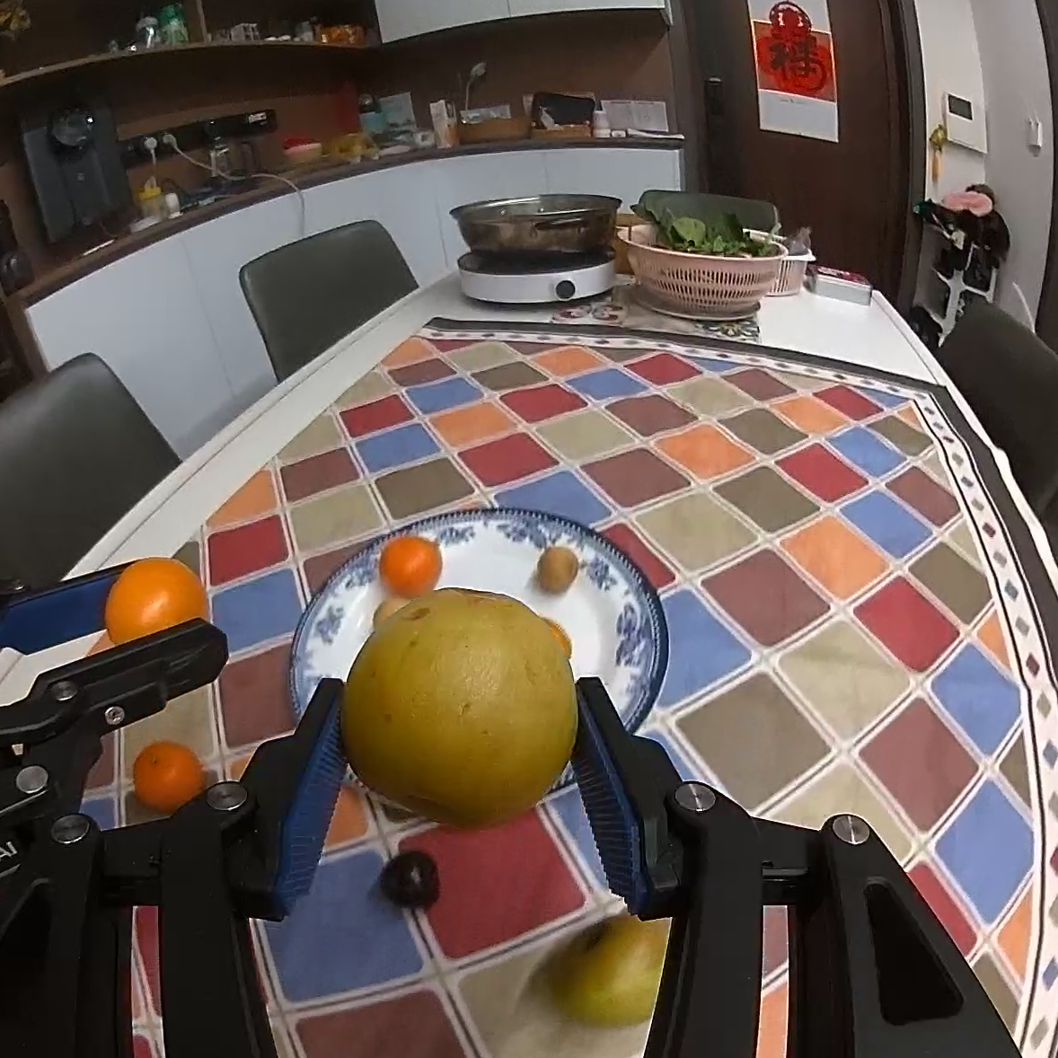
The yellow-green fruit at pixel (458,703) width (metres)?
About 0.045 m across.
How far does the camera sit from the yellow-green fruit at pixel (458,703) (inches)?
It's 3.7 in away.
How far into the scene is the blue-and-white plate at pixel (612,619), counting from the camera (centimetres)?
I'd estimate 30.9 cm.
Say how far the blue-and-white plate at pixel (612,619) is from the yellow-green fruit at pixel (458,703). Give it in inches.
Around 9.2 in.
